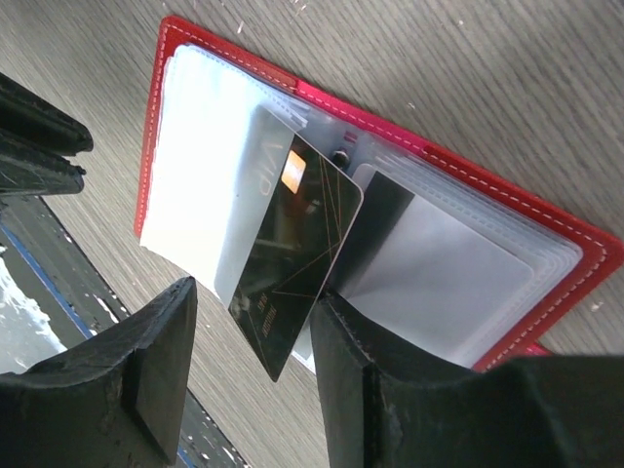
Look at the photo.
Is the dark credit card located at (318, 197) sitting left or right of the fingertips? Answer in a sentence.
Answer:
To grasp the dark credit card located at (318, 197), the jaws have to slide right.
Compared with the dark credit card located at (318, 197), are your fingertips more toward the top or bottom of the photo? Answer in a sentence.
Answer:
The fingertips are nearer the bottom of the photo than the dark credit card located at (318, 197).
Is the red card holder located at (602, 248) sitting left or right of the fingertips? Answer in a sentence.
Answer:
To grasp the red card holder located at (602, 248), the jaws have to slide right.
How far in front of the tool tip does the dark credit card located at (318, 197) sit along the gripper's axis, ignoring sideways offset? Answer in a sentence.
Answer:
Along the gripper's pointing direction, the dark credit card located at (318, 197) lies ahead of the fingertips by 0.7 cm.
